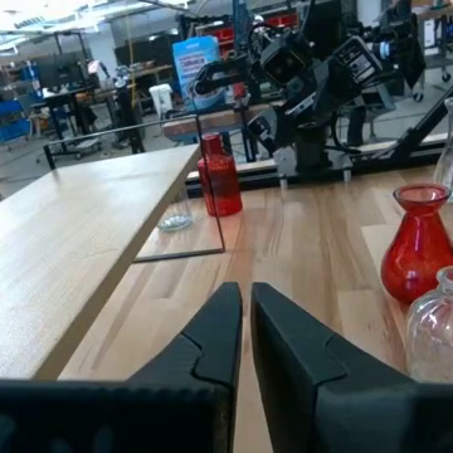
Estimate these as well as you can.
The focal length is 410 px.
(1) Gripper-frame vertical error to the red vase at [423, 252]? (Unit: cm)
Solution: You'd move 7.7 cm down.
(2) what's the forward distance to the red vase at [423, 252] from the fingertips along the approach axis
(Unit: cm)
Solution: Estimated 21.5 cm.
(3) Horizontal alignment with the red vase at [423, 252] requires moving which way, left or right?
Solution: The red vase at [423, 252]? right.
